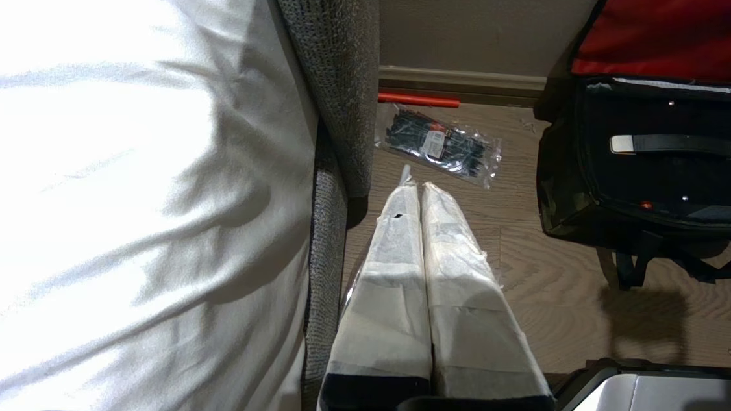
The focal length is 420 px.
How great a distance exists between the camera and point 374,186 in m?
0.76

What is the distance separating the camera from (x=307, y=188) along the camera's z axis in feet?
1.15

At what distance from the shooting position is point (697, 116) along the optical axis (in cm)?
61.6

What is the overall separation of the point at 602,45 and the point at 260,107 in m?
0.57

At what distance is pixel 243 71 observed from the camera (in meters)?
0.21

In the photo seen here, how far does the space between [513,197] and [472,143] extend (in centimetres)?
12.4

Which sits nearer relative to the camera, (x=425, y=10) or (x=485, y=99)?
(x=425, y=10)

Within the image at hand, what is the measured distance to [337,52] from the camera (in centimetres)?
27.5

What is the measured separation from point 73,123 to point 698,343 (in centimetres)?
85.7

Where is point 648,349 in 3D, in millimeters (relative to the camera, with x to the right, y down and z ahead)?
(458, 234, 661)

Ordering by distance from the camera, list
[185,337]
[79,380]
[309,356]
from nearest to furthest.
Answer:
[79,380] < [185,337] < [309,356]

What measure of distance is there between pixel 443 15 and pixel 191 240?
567 millimetres

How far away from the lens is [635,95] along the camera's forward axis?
2.072ft

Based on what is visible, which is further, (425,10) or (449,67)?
(449,67)

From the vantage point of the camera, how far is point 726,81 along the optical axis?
2.035 ft

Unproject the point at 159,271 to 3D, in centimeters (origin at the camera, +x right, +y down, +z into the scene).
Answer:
(-8.1, 2.6, 16.7)

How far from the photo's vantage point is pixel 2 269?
151mm

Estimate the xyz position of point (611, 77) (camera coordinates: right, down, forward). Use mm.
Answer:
(374, -194, 635)

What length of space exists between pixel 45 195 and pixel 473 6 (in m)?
0.59

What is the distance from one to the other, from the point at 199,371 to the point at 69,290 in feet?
0.19

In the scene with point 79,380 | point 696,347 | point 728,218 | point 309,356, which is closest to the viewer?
point 79,380

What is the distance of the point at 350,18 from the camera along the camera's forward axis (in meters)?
0.26

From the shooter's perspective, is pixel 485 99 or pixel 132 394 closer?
pixel 132 394
